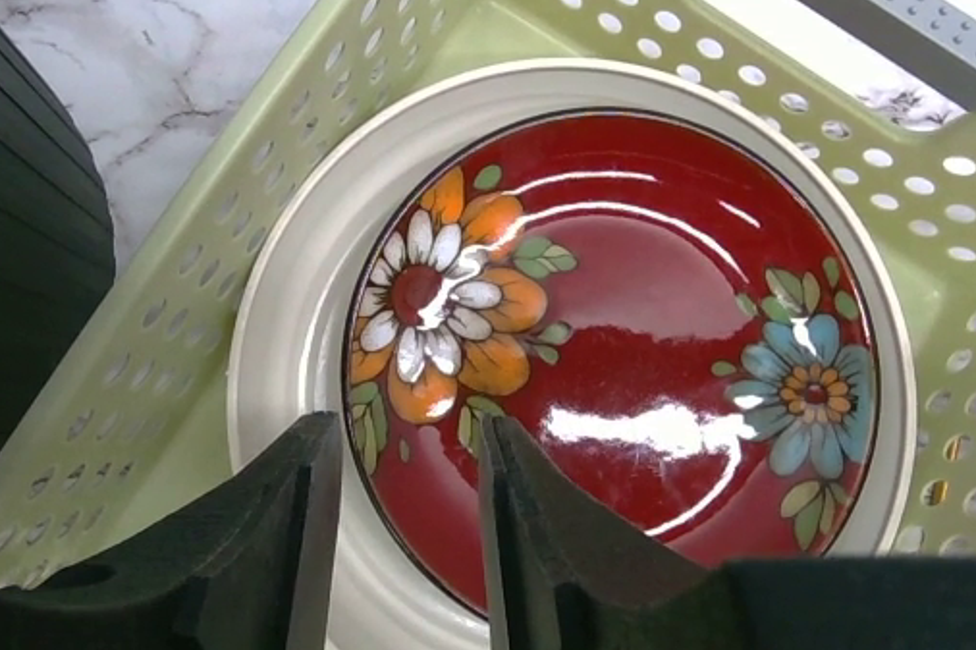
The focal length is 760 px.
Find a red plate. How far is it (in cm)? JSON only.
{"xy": [606, 278], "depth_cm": 23.6}
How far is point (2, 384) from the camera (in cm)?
16.2
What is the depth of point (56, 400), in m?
0.160
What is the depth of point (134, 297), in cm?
16.3
